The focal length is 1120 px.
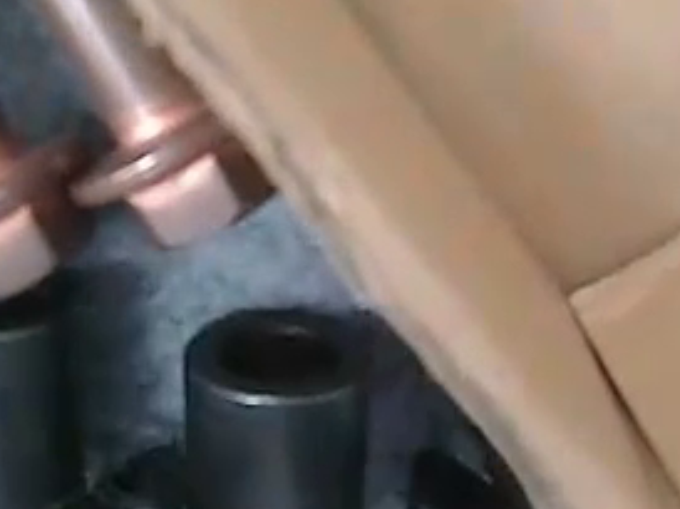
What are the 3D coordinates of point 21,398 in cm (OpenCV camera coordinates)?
(-3.0, 1.4, 10.4)

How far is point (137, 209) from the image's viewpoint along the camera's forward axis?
0.319 ft

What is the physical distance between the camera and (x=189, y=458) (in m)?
0.11

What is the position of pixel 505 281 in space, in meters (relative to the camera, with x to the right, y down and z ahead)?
(0.014, 0.002, 0.094)

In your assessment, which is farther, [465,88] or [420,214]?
[465,88]

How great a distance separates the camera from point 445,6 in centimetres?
10.7

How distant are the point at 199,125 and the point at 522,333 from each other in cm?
3.3

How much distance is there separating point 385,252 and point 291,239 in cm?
4.3

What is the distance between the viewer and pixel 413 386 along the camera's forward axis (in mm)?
122

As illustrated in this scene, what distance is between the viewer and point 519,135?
0.367ft

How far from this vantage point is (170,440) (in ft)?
0.40

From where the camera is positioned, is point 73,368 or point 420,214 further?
point 73,368

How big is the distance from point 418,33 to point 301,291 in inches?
1.13

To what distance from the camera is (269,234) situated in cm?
11.5

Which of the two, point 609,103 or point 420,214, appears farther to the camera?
point 609,103

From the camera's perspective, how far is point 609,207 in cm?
11.5

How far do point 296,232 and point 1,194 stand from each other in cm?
3.1

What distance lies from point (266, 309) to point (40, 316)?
2.4cm

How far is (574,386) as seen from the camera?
0.09 m

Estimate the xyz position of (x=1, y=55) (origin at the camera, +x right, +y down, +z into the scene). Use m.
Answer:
(-0.032, -0.019, 0.104)
